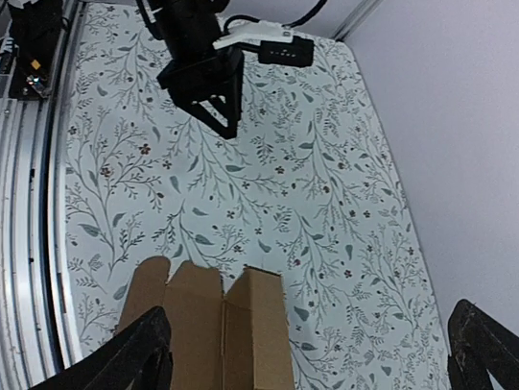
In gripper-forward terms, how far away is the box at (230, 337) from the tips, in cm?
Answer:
20.9
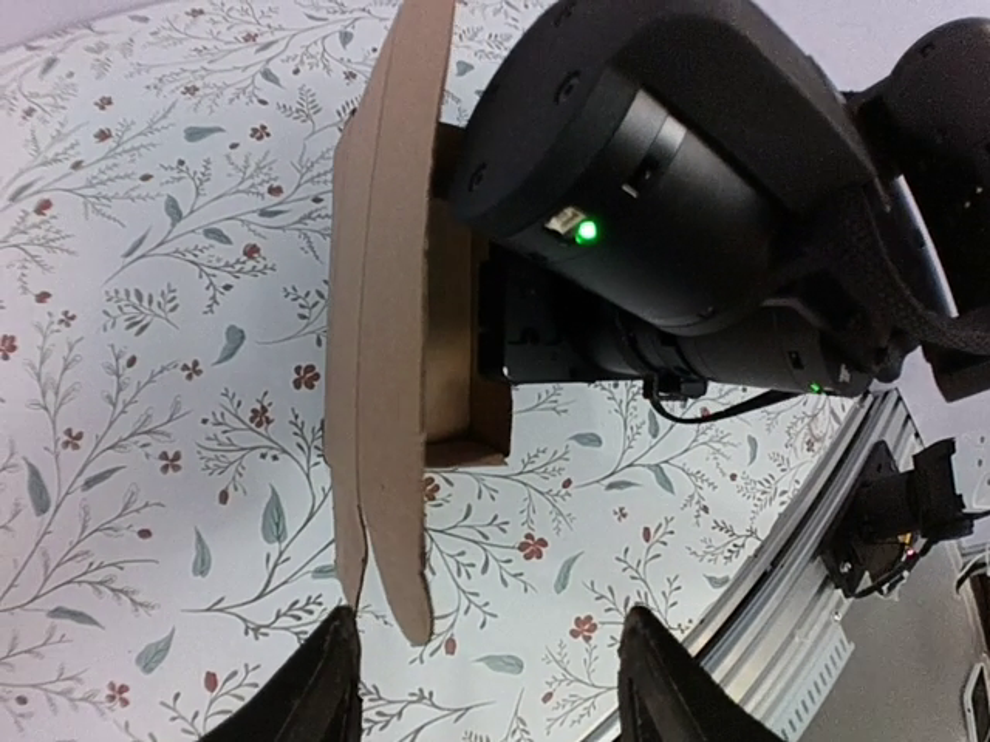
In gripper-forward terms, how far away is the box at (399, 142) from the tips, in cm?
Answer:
6.3
